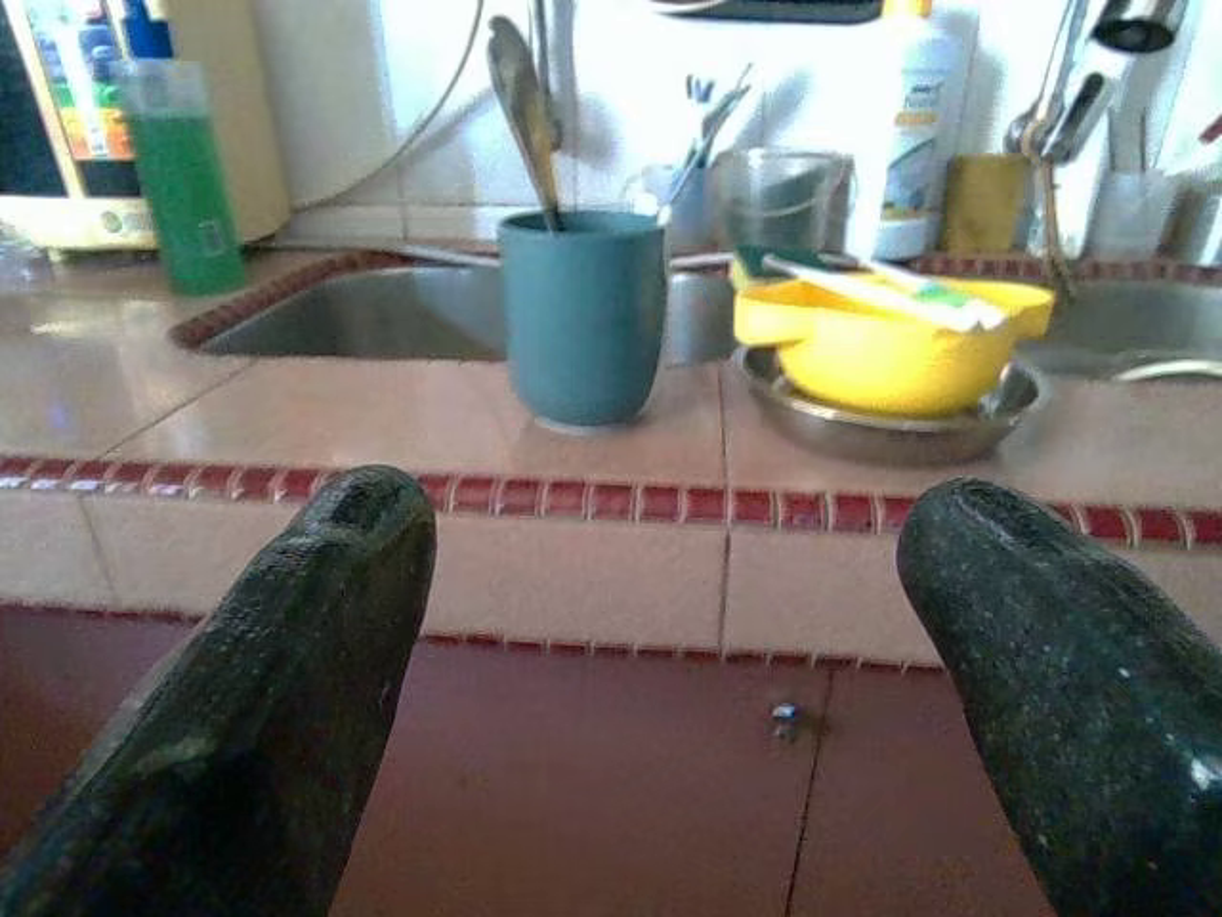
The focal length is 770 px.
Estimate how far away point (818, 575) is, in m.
0.314
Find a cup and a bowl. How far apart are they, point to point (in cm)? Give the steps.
Cup: at (583, 287), depth ≈ 32.7 cm
Bowl: at (863, 358), depth ≈ 32.0 cm
Offset across the image ≈ 12.2 cm
Depth offset = 32.7 - 32.0 = 0.7 cm
Straight-line distance = √(offset across the image² + depth offset²) = √(12.2² + 0.7²) = 12.2 cm
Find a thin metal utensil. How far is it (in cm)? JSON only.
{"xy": [510, 67], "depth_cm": 26.4}
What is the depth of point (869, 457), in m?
0.332
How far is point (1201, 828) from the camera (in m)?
0.054
